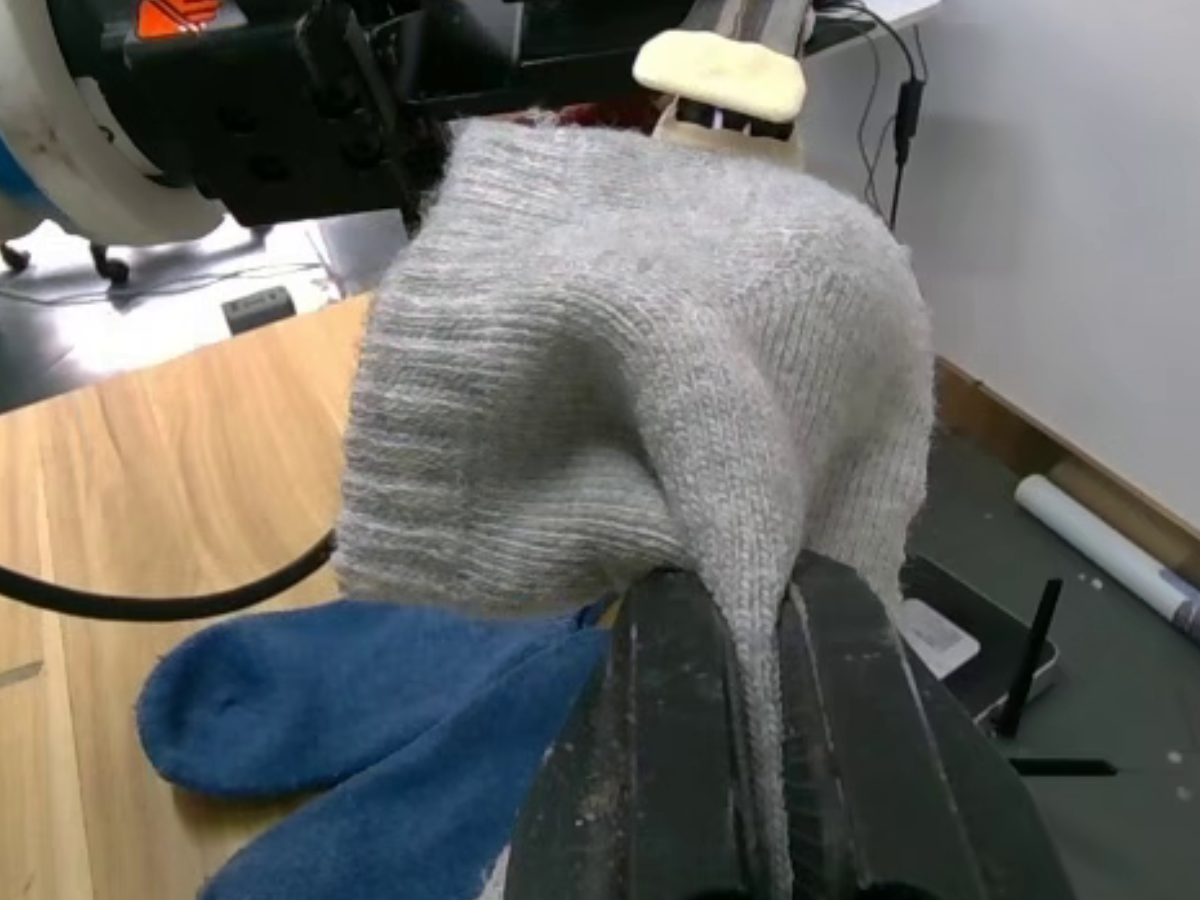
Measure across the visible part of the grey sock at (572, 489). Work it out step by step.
Real size: about 5.8 cm
Edges: (353, 421), (894, 591)
Apparent size = sqrt((894 - 353)^2 + (591 - 421)^2) = 567 px
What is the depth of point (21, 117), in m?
0.151
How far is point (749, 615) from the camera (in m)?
0.082
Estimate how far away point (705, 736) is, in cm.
6.8
